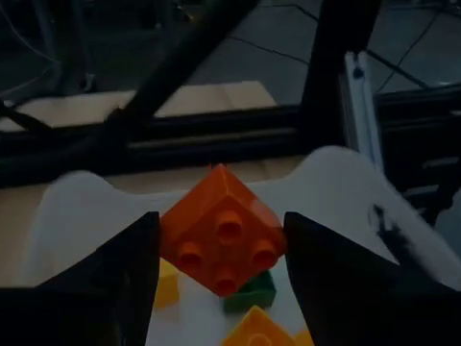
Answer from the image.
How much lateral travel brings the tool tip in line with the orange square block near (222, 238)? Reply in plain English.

Probably 0.3 cm left.

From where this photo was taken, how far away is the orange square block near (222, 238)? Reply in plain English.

Close to 9.4 cm.

